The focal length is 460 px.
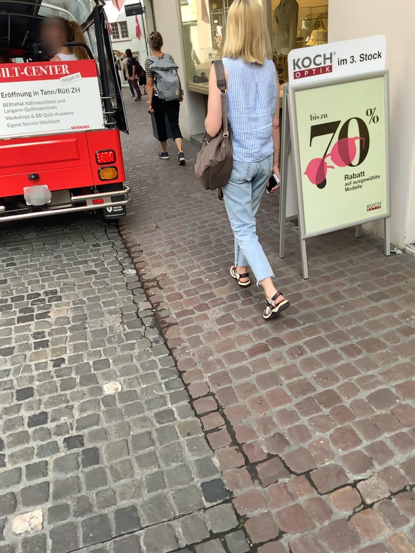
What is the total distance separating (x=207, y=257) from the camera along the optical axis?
11.1 ft

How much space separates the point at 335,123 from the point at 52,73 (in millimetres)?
2086

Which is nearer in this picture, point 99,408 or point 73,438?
point 73,438

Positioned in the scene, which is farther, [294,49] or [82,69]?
[82,69]

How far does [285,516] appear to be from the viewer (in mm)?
1559

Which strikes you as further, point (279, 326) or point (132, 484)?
point (279, 326)

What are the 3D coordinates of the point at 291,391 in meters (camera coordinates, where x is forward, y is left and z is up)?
(2.07, -0.39, -0.55)

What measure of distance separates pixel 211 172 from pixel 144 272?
1189mm

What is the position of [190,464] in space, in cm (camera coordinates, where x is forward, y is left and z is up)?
(178, 6, -75)

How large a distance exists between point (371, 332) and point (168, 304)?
3.96ft

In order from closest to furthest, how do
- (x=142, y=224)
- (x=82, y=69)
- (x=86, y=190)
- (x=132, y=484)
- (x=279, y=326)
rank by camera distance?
1. (x=132, y=484)
2. (x=279, y=326)
3. (x=82, y=69)
4. (x=86, y=190)
5. (x=142, y=224)

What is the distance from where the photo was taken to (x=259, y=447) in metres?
1.82

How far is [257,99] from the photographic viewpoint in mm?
2281

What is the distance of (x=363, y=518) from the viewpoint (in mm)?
1517

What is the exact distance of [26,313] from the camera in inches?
113

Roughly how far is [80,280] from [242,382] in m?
1.57

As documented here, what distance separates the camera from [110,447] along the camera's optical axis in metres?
1.87

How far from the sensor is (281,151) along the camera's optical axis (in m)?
2.88

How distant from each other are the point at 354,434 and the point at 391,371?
405 mm

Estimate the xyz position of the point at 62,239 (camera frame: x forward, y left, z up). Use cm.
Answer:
(396, 124, 26)

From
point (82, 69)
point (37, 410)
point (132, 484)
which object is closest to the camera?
point (132, 484)

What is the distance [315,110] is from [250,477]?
6.70ft

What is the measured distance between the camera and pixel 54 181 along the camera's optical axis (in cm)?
366
